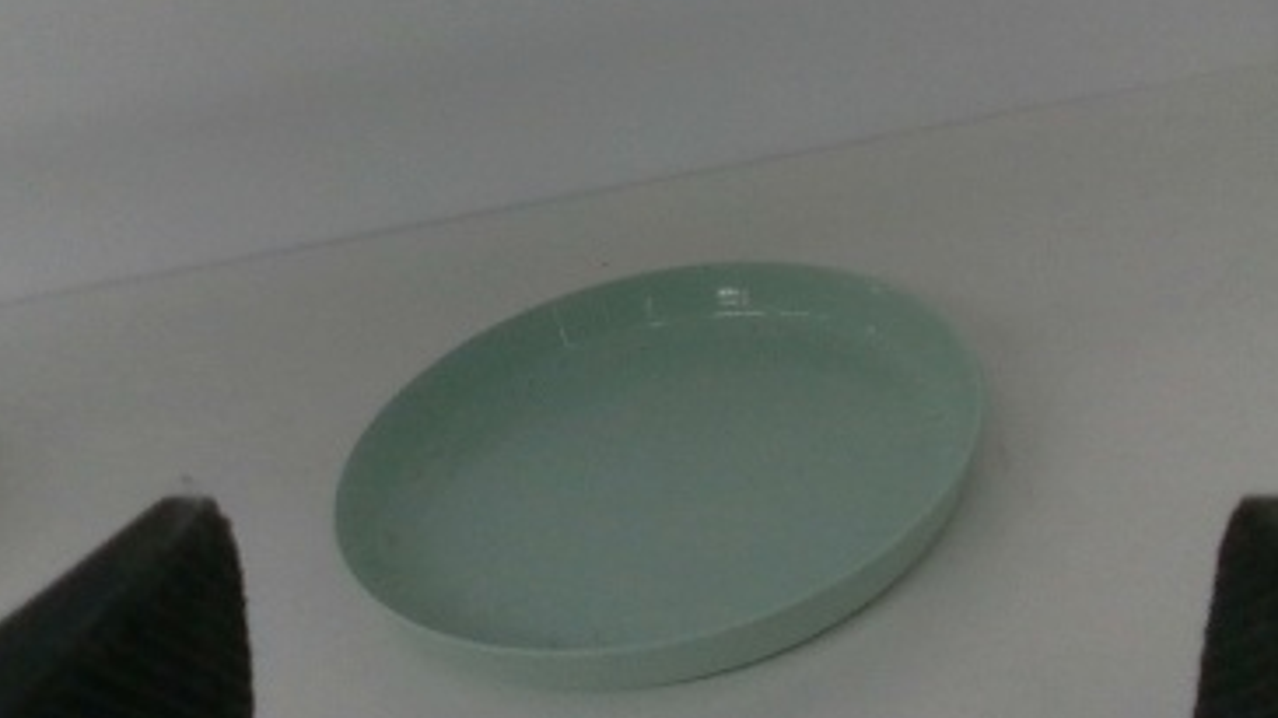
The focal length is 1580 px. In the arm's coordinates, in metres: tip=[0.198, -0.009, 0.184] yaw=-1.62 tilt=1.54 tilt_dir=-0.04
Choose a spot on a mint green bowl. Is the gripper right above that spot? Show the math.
Mint green bowl: at (667, 467)
Going straight down, the gripper lands: below the image
Offset right in the image: about -0.036 m
Offset up in the image: about 0.296 m
Image right, in the arm's axes = (cos(yaw), sin(yaw)) = (cos(-1.62), sin(-1.62)) = (-0.049, -0.999)
Image up, in the arm's axes = (-sin(yaw), cos(yaw)) = (0.999, -0.049)
Move = offset right * image right + offset up * image up = -0.036 * (-0.049, -0.999) + 0.296 * (0.999, -0.049) = (0.297, 0.021) m
Target = tip + move = (0.198, -0.009) + (0.297, 0.021) = (0.495, 0.012) m
Distance to move = sqrt(0.297^2 + 0.021^2) = 0.298 m
Lined up (within 0.02 m)? 0.298 >= 0.02, so no
